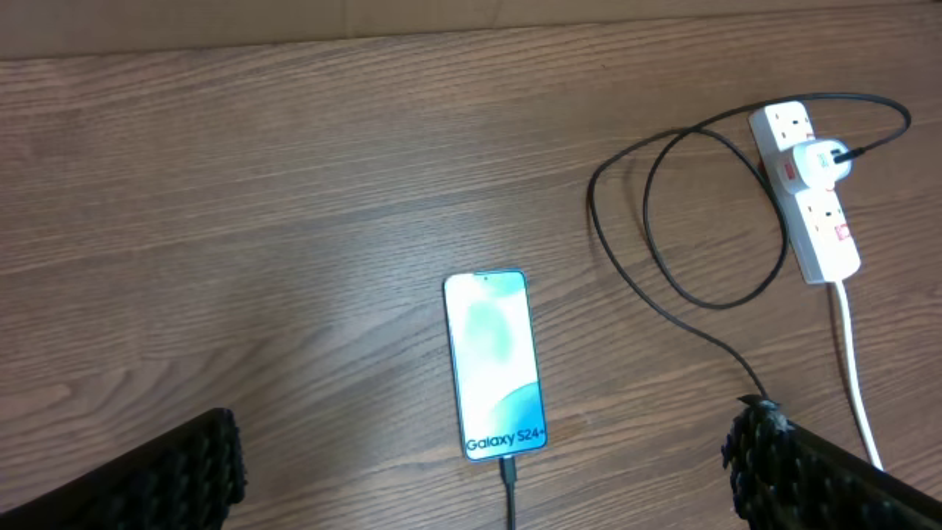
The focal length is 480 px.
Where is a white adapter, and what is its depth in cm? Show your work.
Position in the image: (802, 170)
Edges: (787, 103), (847, 276)
Span in the image = √((847 - 787)² + (276 - 103)²) = 183 px
Real span ≈ 20.1 cm
Depth = focal length × real span / span in the image = 480 × 20.1 / 183 = 52.7 cm
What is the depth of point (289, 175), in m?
0.41
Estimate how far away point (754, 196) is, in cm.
53.3
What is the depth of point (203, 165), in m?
0.39
